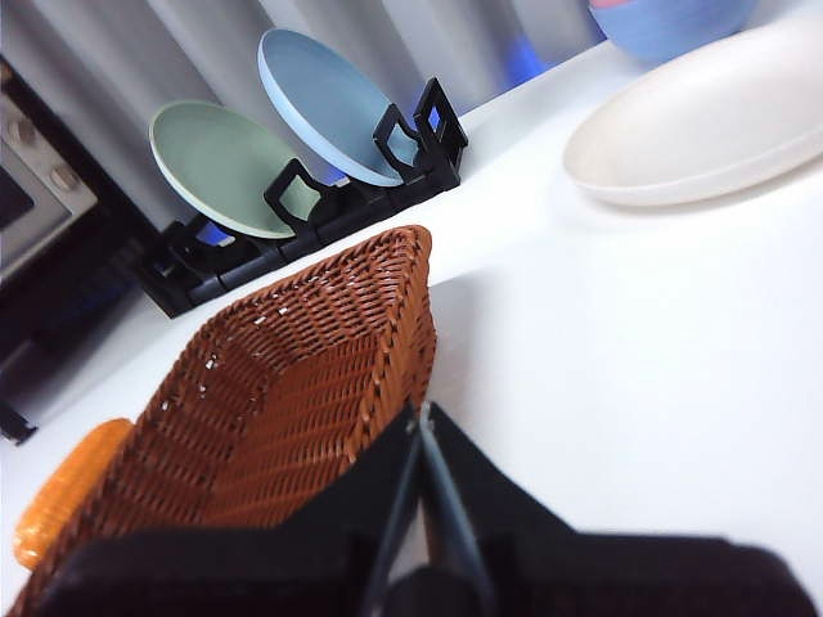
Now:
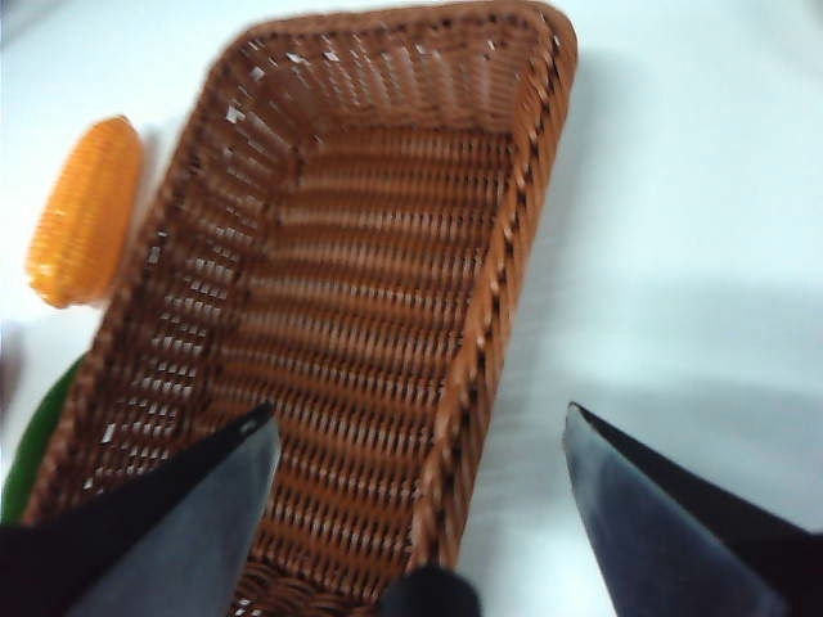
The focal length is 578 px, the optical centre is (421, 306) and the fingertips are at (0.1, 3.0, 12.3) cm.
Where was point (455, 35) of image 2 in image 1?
[360, 263]
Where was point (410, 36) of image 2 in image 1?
[332, 275]
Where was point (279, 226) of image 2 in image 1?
[244, 437]
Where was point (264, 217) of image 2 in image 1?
[231, 434]
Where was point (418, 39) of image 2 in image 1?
[337, 275]
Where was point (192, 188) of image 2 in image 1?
[169, 410]
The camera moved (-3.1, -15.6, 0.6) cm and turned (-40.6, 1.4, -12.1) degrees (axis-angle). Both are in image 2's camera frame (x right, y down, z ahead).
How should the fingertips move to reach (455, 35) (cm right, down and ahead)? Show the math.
In image 1: (360, 263)
Lens distortion: small
Without the rotation = (360, 263) rotated by (40.6, -1.4, 12.1) degrees = (389, -289)
Shift in y = -289 - 35 = -324 px
Pixels from centre = -289 - 306 = -595 px
Depth = (focal length * move down - pixels from centre * move ahead) / shift = (578 * (-15.6) - (-595) * 0.6) / (-324) = (-9016.8 - (-357)) / (-324) = -8659.8 / (-324) = 26.7 cm
Right of the camera = (x - centre x) * depth / focal length = (455 - 421) * 26.7 / 578 = 1.6 cm
Down from the camera = (y - centre y) * depth / focal length = (35 - 306) * 26.7 / 578 = -12.5 cm
Offset = (right, down, depth) - fingertips = (1.6, -12.5, 26.7) - (0.1, 3.0, 12.3) = (1.5, -15.5, 14.4) cm
Is that point where the fingertips would close? no
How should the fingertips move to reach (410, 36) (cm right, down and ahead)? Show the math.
In image 1: (332, 275)
Lens distortion: small
Without the rotation = (332, 275) rotated by (40.6, -1.4, 12.1) degrees = (347, -276)
Shift in y = -276 - 36 = -312 px
Pixels from centre = -276 - 306 = -582 px
Depth = (focal length * move down - pixels from centre * move ahead) / shift = (578 * (-15.6) - (-582) * 0.6) / (-312) = (-9016.8 - (-349.2)) / (-312) = -8667.6 / (-312) = 27.8 cm
Right of the camera = (x - centre x) * depth / focal length = (410 - 421) * 27.8 / 578 = -0.5 cm
Down from the camera = (y - centre y) * depth / focal length = (36 - 306) * 27.8 / 578 = -13.0 cm
Offset = (right, down, depth) - fingertips = (-0.5, -13.0, 27.8) - (0.1, 3.0, 12.3) = (-0.6, -16.0, 15.5) cm
Is that point where the fingertips would close? no
